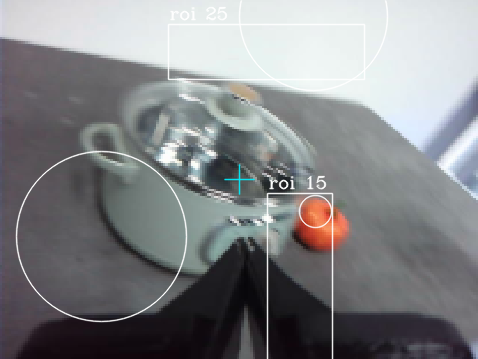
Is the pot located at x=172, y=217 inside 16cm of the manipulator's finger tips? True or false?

false

